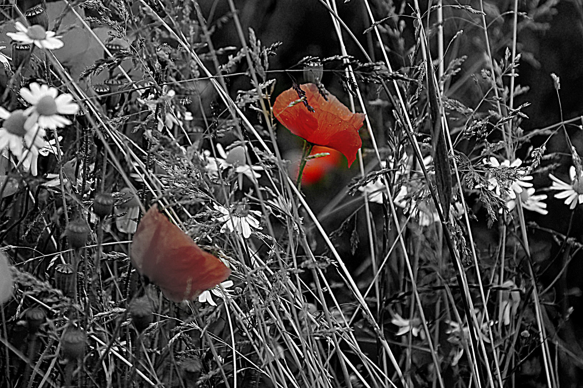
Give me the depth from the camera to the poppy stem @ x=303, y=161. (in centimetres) 68.9 centimetres
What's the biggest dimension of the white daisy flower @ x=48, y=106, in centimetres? 3.2 centimetres
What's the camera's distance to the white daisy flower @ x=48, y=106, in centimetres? 59.1 centimetres
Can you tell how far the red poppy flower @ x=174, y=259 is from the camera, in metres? 0.564 metres
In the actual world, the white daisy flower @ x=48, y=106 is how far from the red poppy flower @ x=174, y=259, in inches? 4.5 inches
